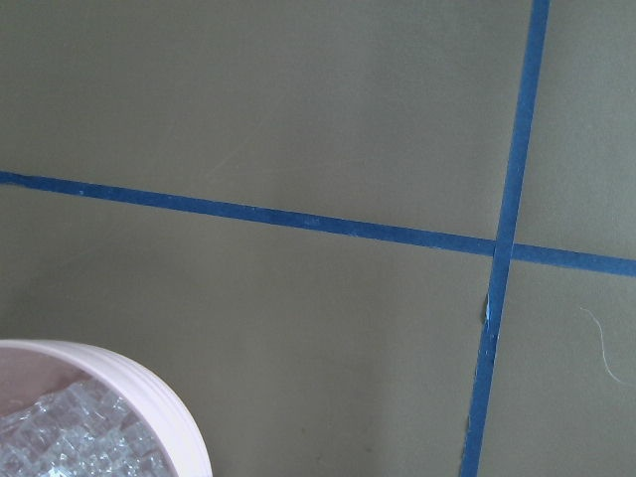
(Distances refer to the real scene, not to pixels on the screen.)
distance the point at 393,173 and the point at 446,362
A rough figure will do.

Approximately 12 cm

Where along the depth axis is the point at 443,32, counting from the camera? A rough figure will do.

Approximately 29 cm

If I'm looking through this camera, how far away is the point at 393,173? A rough figure will do.

Approximately 30 cm

